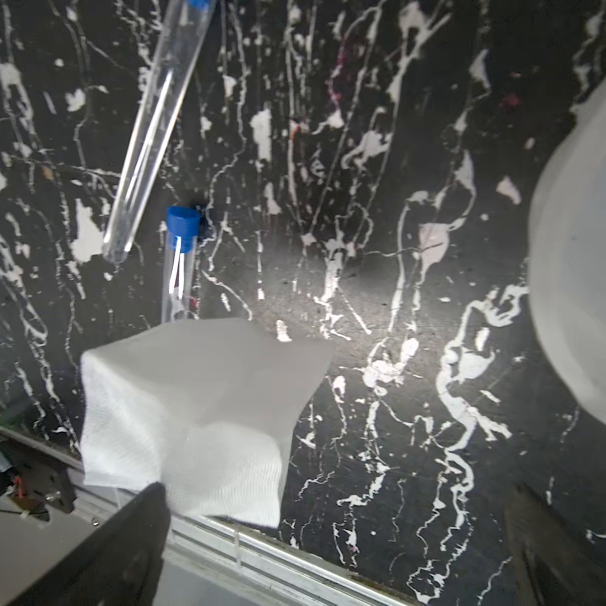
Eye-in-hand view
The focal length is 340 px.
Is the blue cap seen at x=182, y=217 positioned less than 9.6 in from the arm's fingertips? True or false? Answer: true
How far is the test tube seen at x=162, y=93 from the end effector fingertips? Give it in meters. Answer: 0.187
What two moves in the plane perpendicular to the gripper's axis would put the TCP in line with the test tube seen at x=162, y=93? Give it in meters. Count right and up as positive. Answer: (-0.088, 0.101)
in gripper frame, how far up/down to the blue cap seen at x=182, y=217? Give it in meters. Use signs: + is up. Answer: 0.048
